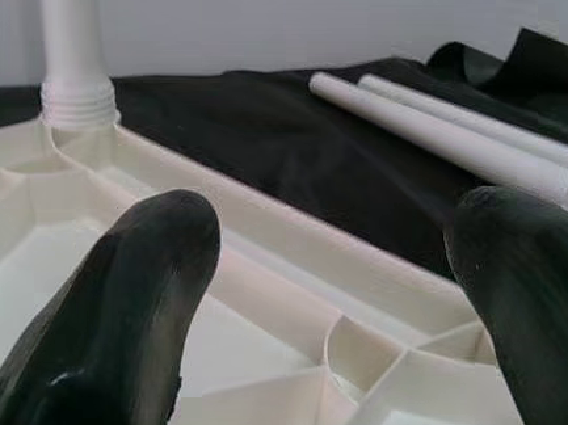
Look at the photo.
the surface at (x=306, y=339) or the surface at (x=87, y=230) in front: the surface at (x=306, y=339)
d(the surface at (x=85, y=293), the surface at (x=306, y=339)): 17.3 cm
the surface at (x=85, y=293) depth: 6.6 cm
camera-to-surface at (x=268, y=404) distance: 19.5 cm
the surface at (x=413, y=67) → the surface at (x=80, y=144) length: 49.8 cm
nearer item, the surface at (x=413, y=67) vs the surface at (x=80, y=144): the surface at (x=80, y=144)
